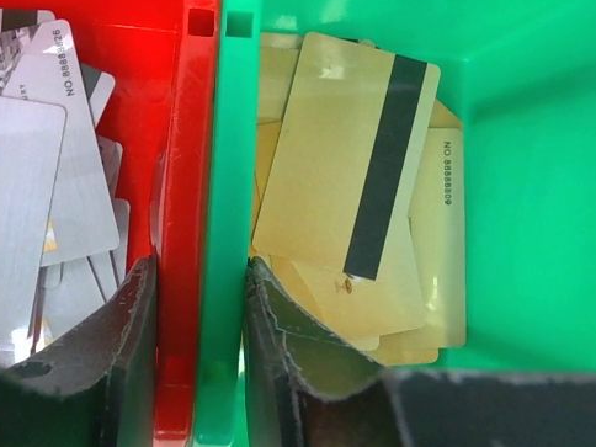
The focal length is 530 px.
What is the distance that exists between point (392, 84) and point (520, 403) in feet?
0.601

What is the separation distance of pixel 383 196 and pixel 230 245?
0.087 metres

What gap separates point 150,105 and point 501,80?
132 mm

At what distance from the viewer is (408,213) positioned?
8.42 inches

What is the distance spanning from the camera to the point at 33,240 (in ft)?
0.566

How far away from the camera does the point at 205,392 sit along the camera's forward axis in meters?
0.131

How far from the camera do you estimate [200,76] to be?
13.4cm

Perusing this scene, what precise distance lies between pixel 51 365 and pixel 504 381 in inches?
2.38

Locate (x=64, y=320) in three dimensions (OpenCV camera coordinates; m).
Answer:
(-0.082, 0.034, 0.177)

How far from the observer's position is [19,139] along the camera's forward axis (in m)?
0.172

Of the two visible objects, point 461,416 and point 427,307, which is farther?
point 427,307

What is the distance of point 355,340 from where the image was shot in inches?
7.90

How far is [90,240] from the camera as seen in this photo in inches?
6.99

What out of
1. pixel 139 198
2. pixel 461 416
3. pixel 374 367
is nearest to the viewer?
pixel 461 416

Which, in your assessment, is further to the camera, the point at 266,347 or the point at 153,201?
the point at 153,201

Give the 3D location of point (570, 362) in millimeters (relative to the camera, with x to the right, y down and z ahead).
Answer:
(82, 43, 181)

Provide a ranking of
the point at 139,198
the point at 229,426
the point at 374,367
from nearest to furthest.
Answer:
the point at 374,367 < the point at 229,426 < the point at 139,198

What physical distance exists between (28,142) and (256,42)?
0.301 ft

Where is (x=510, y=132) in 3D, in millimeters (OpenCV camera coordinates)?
(75, -33, 206)

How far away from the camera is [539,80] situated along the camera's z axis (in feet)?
0.635

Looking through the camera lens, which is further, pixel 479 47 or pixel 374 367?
pixel 479 47

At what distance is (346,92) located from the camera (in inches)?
7.97

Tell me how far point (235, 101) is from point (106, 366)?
0.082 m
